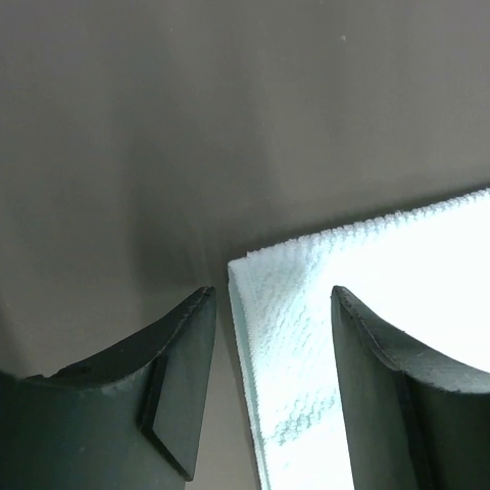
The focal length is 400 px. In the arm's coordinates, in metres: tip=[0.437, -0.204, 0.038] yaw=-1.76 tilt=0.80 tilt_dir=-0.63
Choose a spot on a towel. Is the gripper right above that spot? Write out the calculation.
Towel: pixel (481, 273)
Where the gripper would land: (259, 288)
Error right in the picture ≈ 0.130 m
Error up in the picture ≈ -0.007 m (measured parallel to the ground, though from here the point appears above the landing spot)
Picture right, in the arm's axes = (cos(yaw), sin(yaw)) = (cos(-1.76), sin(-1.76)) = (-0.188, -0.982)
Picture up, in the arm's axes = (-sin(yaw), cos(yaw)) = (0.982, -0.188)
Move = error right * picture right + error up * picture up = 0.130 * (-0.188, -0.982) + (-0.007) * (0.982, -0.188) = (-0.031, -0.126) m
Target = tip + move = (0.437, -0.204) + (-0.031, -0.126) = (0.406, -0.330) m
Length of the move = sqrt((-0.031)^2 + (-0.126)^2) = 0.130 m
Lined up (within 0.02 m)? 0.130 >= 0.02, so no
